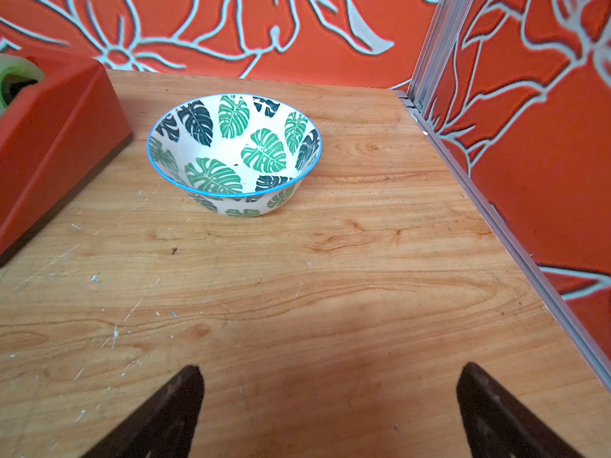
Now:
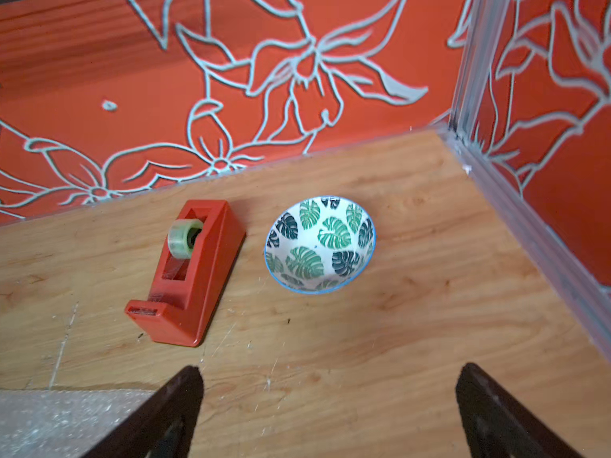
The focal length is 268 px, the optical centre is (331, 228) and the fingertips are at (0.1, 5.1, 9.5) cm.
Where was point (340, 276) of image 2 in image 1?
[263, 195]
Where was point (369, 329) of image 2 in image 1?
[295, 272]
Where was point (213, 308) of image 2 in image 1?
[40, 217]
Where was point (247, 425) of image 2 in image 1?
[49, 404]
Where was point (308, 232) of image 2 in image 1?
[227, 142]
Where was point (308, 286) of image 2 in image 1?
[215, 202]
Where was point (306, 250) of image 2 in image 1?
[221, 165]
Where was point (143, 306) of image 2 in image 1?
out of view
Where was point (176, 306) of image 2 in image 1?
out of view
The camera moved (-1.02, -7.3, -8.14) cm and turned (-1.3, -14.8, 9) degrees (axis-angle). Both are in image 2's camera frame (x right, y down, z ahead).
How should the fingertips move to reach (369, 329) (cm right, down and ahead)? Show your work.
In image 1: (295, 272)
Lens distortion: small, but non-square pixels can throw off triangulation
Estimated depth ≈ 28.3 cm
Right of the camera ≈ 3.9 cm
Down from the camera ≈ 9.9 cm
From the fingertips = (right, down, depth) - fingertips = (3.9, 9.9, 28.3) - (0.1, 5.1, 9.5) = (3.8, 4.8, 18.8) cm
Between the fingers? no
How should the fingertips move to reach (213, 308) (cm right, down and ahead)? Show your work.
In image 1: (40, 217)
Lens distortion: small, but non-square pixels can throw off triangulation
Estimated depth ≈ 31.7 cm
Right of the camera ≈ -14.0 cm
Down from the camera ≈ 8.9 cm
From the fingertips = (right, down, depth) - fingertips = (-14.0, 8.9, 31.7) - (0.1, 5.1, 9.5) = (-14.1, 3.8, 22.2) cm
Between the fingers? no
